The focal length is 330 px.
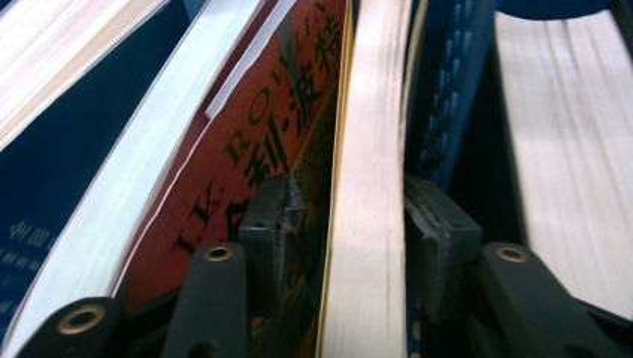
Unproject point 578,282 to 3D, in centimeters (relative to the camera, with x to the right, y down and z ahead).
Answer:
(6.2, 2.4, 7.6)

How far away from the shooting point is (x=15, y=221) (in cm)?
8.7

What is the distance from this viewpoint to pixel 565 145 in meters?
0.095

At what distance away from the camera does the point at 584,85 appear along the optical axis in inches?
4.14

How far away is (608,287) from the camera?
2.93 inches

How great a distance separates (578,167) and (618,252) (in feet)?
0.081

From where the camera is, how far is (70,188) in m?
0.099

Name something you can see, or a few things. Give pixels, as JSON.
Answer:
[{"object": "yellow-edged book", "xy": [366, 185]}]

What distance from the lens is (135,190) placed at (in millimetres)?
72

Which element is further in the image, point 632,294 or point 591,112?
point 591,112

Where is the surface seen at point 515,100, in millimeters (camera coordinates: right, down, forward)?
(66, -26, 106)

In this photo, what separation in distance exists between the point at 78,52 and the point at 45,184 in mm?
39

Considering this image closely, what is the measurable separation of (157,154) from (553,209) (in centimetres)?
10.2

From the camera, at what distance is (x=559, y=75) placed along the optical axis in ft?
0.359

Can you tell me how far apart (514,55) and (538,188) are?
5.6 cm

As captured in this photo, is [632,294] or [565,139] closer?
[632,294]

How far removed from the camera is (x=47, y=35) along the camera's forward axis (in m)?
0.102

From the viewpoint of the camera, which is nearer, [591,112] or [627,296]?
[627,296]
